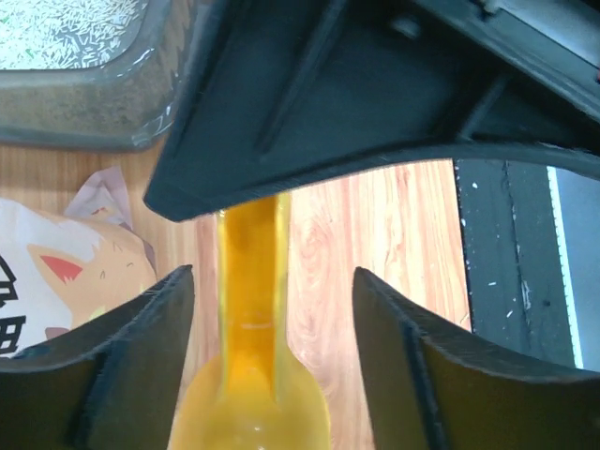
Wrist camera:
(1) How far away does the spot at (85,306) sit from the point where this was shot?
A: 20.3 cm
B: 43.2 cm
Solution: A: 20.3 cm
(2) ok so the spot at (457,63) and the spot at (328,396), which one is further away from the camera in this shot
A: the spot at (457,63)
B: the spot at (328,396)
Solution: B: the spot at (328,396)
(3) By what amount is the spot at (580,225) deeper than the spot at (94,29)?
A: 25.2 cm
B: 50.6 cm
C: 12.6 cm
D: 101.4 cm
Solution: C: 12.6 cm
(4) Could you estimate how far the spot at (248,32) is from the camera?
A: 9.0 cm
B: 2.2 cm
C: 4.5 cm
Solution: A: 9.0 cm
